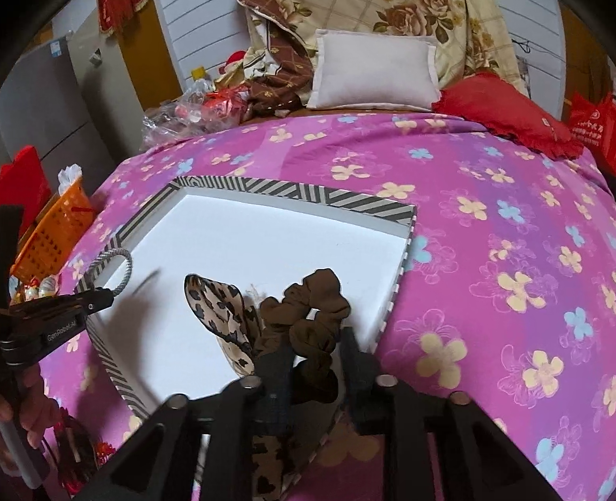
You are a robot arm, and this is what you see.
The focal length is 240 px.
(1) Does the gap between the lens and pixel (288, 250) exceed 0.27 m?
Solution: Nope
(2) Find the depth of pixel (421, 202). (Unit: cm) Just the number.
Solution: 23.5
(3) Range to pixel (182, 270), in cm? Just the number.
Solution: 22.6
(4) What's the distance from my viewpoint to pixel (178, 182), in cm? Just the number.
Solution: 32.0
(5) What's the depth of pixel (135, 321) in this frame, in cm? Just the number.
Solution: 19.2
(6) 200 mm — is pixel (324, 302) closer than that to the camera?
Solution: Yep
